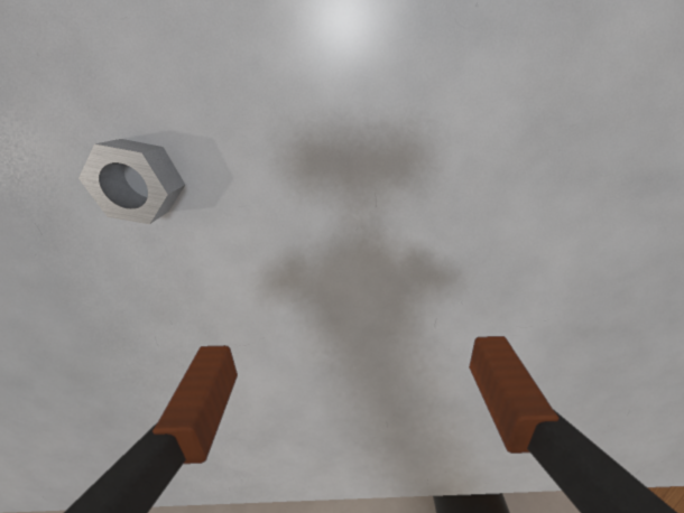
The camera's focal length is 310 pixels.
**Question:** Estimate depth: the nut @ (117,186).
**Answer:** 17.6 cm

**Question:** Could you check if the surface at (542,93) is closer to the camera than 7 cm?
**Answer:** No

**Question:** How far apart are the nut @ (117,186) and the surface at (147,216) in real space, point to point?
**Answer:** 2.6 cm

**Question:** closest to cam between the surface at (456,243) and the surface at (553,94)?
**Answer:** The surface at (553,94)

